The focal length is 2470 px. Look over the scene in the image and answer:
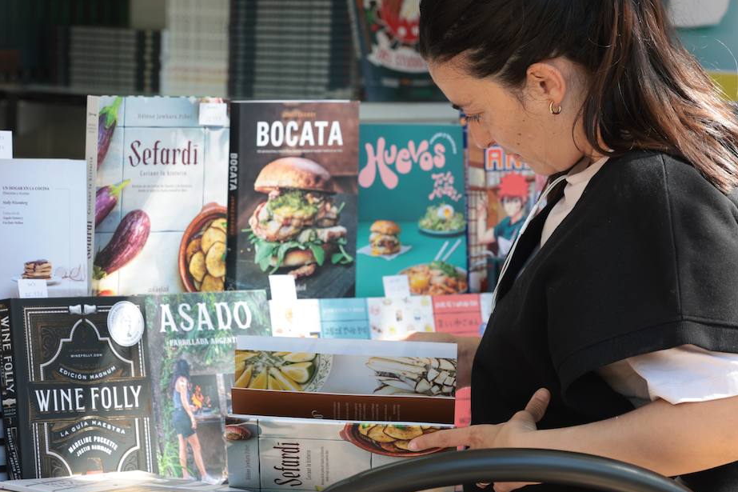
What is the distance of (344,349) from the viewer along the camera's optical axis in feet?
11.3

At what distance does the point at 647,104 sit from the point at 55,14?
17.7 ft

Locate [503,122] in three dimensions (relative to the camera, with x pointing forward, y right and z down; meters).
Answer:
(2.83, 0.15, -0.14)

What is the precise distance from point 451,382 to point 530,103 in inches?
28.0

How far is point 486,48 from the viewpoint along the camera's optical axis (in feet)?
8.96

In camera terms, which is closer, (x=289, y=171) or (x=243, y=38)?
(x=289, y=171)

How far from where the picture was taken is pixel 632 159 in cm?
261

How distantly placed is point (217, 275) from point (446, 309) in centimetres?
47

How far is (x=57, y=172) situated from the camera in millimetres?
3510

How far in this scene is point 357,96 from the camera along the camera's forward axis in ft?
21.4

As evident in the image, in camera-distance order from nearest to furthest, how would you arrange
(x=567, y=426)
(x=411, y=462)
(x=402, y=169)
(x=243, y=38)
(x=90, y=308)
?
1. (x=411, y=462)
2. (x=567, y=426)
3. (x=90, y=308)
4. (x=402, y=169)
5. (x=243, y=38)

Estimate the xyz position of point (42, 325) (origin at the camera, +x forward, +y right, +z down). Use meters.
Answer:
(3.41, -0.45, 0.11)

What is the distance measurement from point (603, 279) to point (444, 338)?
1.16 meters

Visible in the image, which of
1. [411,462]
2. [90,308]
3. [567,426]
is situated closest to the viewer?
[411,462]

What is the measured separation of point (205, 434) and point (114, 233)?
0.34 metres

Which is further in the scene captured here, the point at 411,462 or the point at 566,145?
the point at 566,145

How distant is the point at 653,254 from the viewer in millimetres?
2509

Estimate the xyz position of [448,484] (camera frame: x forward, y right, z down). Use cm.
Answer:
(231, 7, 22)

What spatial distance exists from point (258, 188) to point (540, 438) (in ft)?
4.58

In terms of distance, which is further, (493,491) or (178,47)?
(178,47)

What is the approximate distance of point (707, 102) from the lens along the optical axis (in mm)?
2754

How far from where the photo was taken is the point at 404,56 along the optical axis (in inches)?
250

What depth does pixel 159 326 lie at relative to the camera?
362 cm
